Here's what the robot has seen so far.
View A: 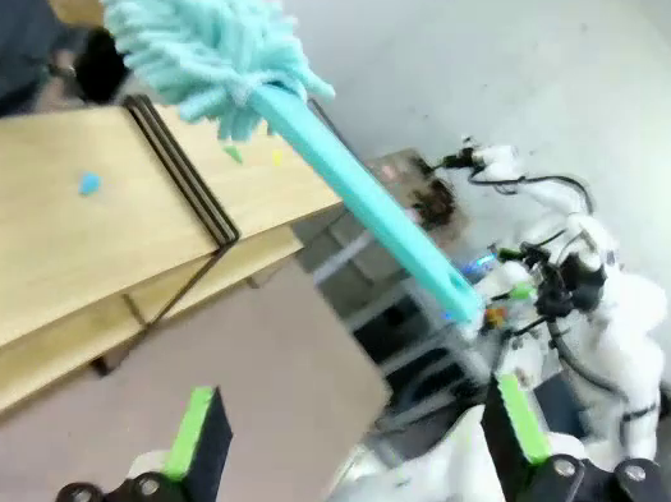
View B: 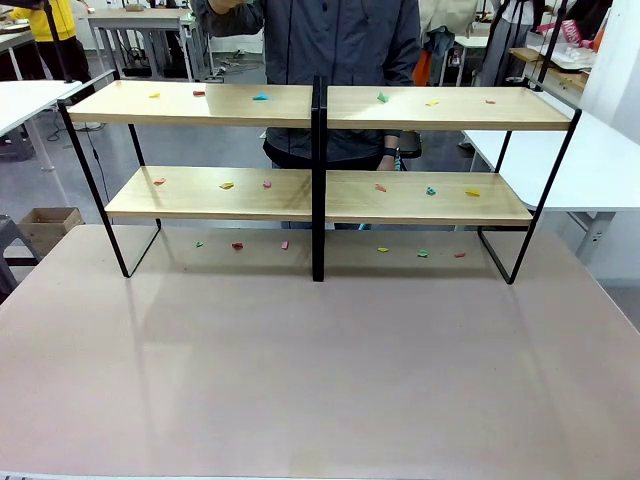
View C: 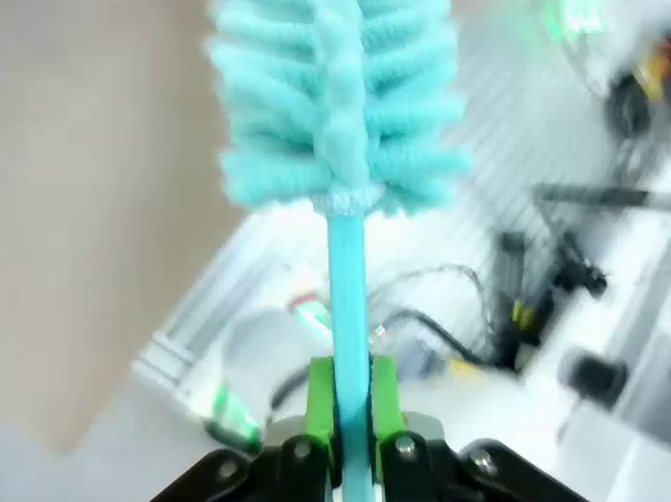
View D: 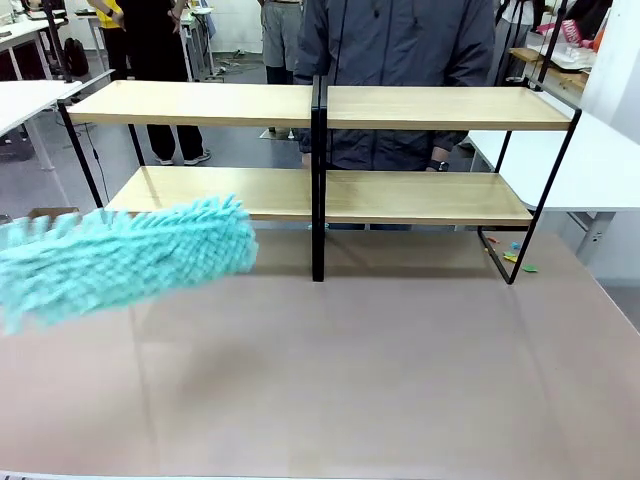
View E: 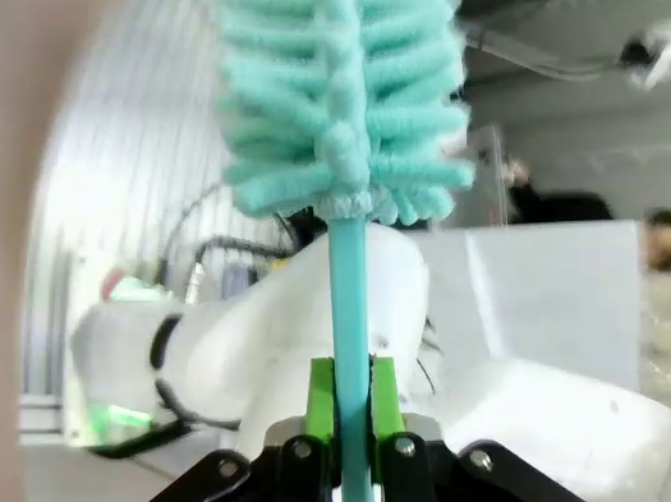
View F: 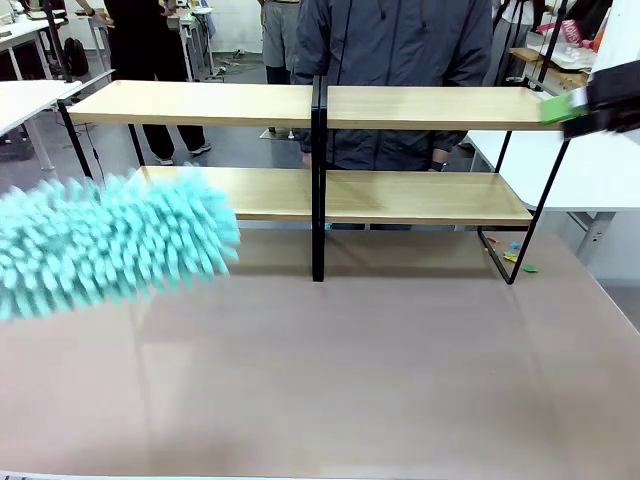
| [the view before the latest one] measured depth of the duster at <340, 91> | 0.1 m |
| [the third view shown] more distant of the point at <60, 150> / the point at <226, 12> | the point at <60, 150> |
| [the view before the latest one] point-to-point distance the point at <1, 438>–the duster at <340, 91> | 0.4 m |
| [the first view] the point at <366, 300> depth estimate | 3.1 m |
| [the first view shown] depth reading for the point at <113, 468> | 0.5 m |
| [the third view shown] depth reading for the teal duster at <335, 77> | 0.1 m |
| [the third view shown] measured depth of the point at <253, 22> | 0.1 m |
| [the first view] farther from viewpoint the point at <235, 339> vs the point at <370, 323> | the point at <370, 323> |
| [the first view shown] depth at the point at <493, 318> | 2.3 m |
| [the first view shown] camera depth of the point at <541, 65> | 2.9 m |
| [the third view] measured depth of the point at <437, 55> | 0.1 m |
